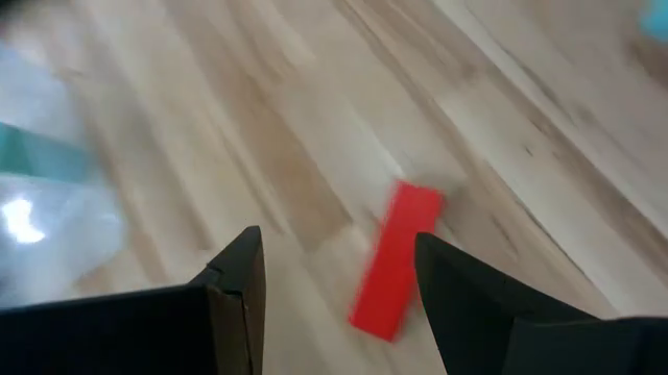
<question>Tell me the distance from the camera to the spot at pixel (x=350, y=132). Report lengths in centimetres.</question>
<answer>around 22.9 cm</answer>
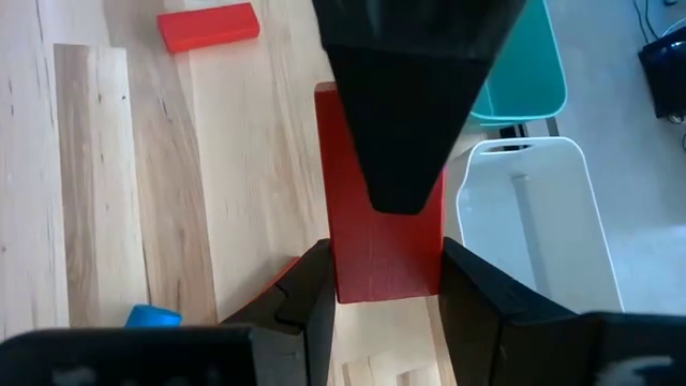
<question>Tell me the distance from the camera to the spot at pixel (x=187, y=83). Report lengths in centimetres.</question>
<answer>around 28.0 cm</answer>
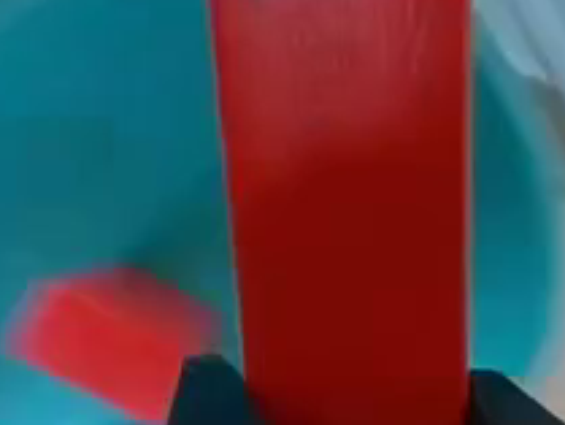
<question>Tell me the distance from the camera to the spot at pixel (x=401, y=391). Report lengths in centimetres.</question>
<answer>around 9.2 cm</answer>
